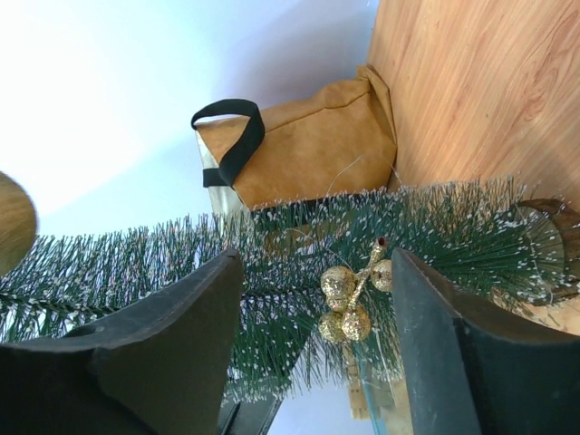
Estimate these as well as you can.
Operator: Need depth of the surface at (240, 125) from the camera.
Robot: Estimated at 57.9 cm.
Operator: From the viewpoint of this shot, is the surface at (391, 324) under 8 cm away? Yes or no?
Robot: No.
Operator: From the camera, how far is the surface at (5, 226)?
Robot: The camera is 13.4 cm from the surface at (5, 226).
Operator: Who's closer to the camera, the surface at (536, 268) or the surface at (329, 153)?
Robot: That's the surface at (536, 268).
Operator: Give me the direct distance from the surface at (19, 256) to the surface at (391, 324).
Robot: My estimate is 16.4 cm.
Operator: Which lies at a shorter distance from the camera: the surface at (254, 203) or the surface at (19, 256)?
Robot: The surface at (19, 256) sits closer.
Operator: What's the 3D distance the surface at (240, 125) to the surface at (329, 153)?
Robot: About 13.9 cm.
